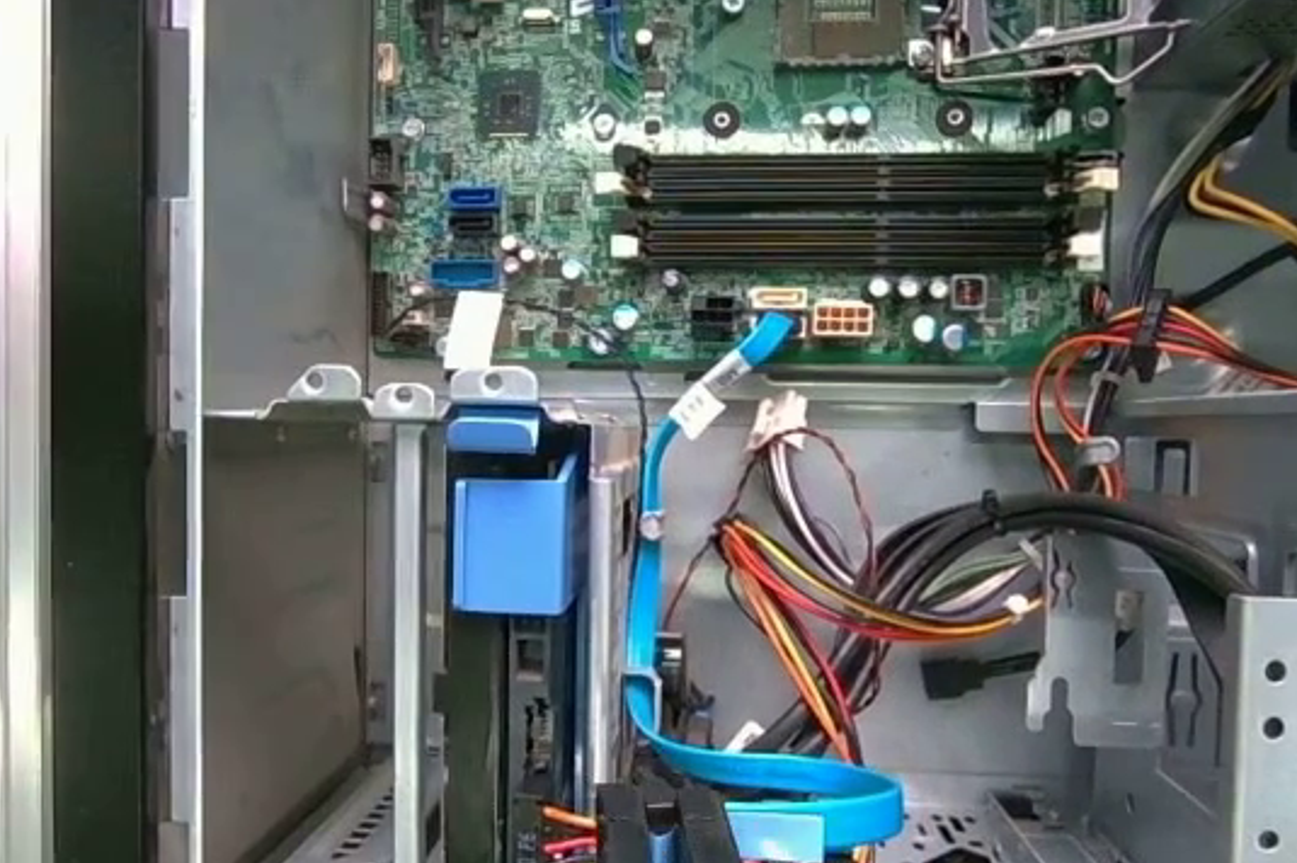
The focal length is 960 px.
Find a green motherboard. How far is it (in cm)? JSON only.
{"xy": [660, 122], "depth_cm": 31.8}
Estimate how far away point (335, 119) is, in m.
0.303
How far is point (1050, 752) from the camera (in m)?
0.324
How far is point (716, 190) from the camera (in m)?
0.311
